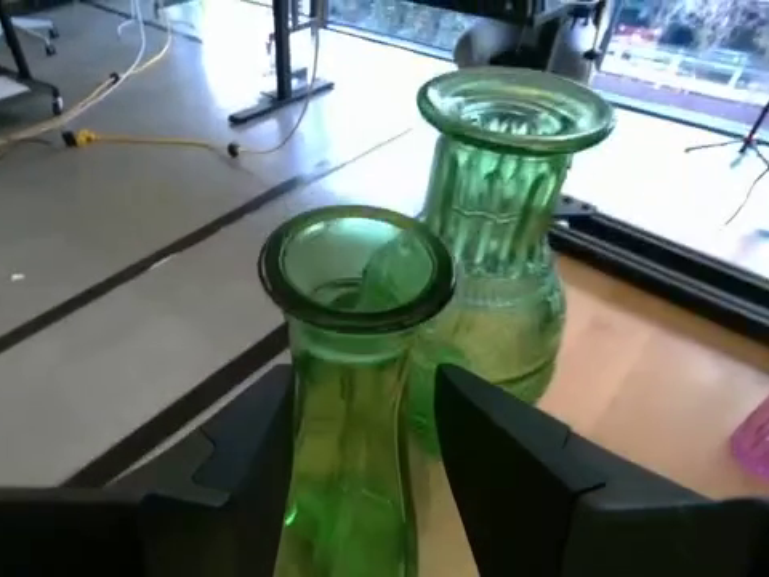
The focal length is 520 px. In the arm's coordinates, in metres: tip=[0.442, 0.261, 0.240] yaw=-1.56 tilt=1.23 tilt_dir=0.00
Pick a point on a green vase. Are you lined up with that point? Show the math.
Green vase: at (354, 262)
Where the gripper would land, going straight down: (363, 384)
Offset right in the picture ≈ -0.003 m
Offset up in the picture ≈ 0.010 m
Picture right, in the arm's axes = (cos(yaw), sin(yaw)) = (cos(-1.56), sin(-1.56)) = (0.011, -1.000)
Picture up, in the arm's axes = (-sin(yaw), cos(yaw)) = (1.000, 0.011)
Move = offset right · picture right + offset up · picture up = -0.003 · (0.011, -1.000) + 0.010 · (1.000, 0.011) = (0.010, 0.003) m
New position = tip + move = (0.442, 0.261) + (0.010, 0.003) = (0.452, 0.264) m
Length of the move = √(0.010² + 0.003²) = 0.010 m
Lined up (within 0.02 m)? 0.010 < 0.02, so yes
